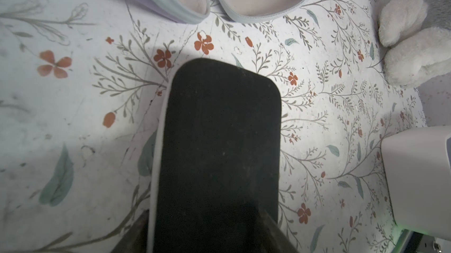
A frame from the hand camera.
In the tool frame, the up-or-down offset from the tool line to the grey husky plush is nine centimetres up.
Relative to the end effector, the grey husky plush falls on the right.
